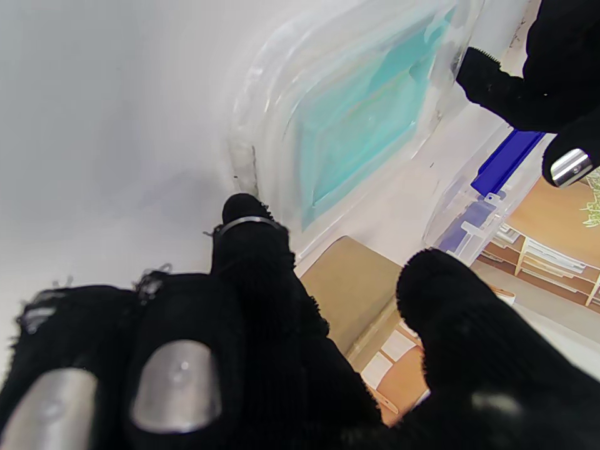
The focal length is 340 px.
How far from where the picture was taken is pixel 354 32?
136 millimetres

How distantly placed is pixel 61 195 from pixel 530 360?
0.379 feet

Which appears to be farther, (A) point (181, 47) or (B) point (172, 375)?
(A) point (181, 47)

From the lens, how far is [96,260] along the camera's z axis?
10.0 cm

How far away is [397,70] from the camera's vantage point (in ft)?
0.605

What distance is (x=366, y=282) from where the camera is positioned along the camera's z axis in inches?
8.80

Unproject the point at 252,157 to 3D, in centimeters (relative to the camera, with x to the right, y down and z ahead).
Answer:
(-1.9, -2.6, 13.2)

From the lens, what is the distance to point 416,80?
200 mm

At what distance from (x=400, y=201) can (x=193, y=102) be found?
238 millimetres

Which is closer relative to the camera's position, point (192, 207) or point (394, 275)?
point (192, 207)

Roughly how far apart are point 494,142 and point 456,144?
0.136 meters

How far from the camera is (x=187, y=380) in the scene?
6.1 centimetres

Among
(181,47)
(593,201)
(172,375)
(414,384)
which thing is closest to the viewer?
(172,375)

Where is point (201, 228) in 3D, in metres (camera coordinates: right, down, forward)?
(-0.038, 0.001, 0.129)

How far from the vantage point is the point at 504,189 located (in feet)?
1.341

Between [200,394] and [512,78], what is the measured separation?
23.0cm

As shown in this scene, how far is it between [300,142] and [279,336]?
0.341ft

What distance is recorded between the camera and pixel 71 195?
0.084 meters

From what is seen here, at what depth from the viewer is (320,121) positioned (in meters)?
0.167

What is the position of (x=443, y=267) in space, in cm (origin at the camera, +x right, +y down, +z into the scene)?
(4.3, 1.3, 10.7)

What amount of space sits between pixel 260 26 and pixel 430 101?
0.531 feet

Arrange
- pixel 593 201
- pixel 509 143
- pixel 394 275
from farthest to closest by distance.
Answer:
1. pixel 593 201
2. pixel 509 143
3. pixel 394 275

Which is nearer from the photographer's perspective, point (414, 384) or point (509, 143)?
point (509, 143)
